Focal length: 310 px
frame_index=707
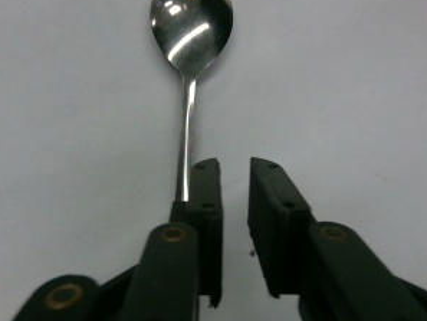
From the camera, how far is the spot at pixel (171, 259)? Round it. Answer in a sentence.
The spot at pixel (171, 259) lies at roughly 0.06 metres from the camera.
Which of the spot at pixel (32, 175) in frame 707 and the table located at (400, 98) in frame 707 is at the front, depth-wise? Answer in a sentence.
Depth-wise, of the spot at pixel (32, 175) in frame 707 and the table located at (400, 98) in frame 707, the nearer is the spot at pixel (32, 175) in frame 707.
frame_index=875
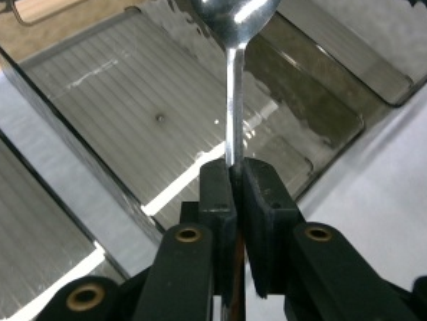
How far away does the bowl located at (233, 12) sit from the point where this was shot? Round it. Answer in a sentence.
From the viewpoint of this photo, the bowl located at (233, 12) is 0.09 metres away.
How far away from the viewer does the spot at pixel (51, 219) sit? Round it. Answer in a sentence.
From where the picture was taken, the spot at pixel (51, 219) is about 0.23 metres away.
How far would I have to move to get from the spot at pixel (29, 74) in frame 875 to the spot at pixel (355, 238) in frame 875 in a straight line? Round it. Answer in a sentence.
The 3D distance between the spot at pixel (29, 74) in frame 875 and the spot at pixel (355, 238) in frame 875 comes to 0.32 metres.
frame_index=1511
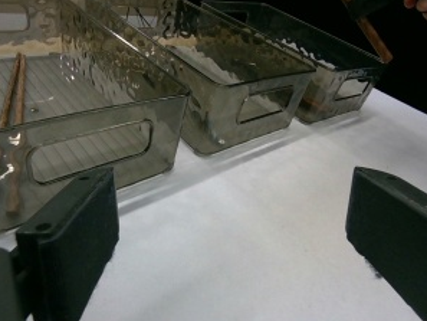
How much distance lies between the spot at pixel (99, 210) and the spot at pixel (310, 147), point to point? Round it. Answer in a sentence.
Measured in 3D, the distance from the spot at pixel (99, 210) to the spot at pixel (310, 147) is 0.32 metres.
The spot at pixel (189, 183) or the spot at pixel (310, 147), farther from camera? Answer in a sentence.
Checking the spot at pixel (189, 183) against the spot at pixel (310, 147), the farther from the camera turns out to be the spot at pixel (310, 147).
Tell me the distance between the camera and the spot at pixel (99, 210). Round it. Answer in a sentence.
The spot at pixel (99, 210) sits 0.08 metres from the camera.
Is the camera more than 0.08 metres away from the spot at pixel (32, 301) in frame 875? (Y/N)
Y
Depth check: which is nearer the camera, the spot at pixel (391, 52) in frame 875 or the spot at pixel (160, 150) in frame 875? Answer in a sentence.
Looking at the spot at pixel (391, 52) in frame 875 and the spot at pixel (160, 150) in frame 875, what sits nearer the lens is the spot at pixel (160, 150) in frame 875.
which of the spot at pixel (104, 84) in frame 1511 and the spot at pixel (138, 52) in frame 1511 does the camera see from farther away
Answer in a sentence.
Between the spot at pixel (104, 84) in frame 1511 and the spot at pixel (138, 52) in frame 1511, the more distant from the lens is the spot at pixel (104, 84) in frame 1511.
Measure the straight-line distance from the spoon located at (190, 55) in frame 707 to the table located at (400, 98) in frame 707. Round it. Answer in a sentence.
The distance separating the spoon located at (190, 55) in frame 707 and the table located at (400, 98) in frame 707 is roughly 0.10 metres.
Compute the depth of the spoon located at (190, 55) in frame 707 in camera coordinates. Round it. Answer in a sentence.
Judging by eye, the spoon located at (190, 55) in frame 707 is 0.14 metres from the camera.
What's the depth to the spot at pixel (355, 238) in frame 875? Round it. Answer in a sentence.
The spot at pixel (355, 238) in frame 875 lies at roughly 0.26 metres from the camera.
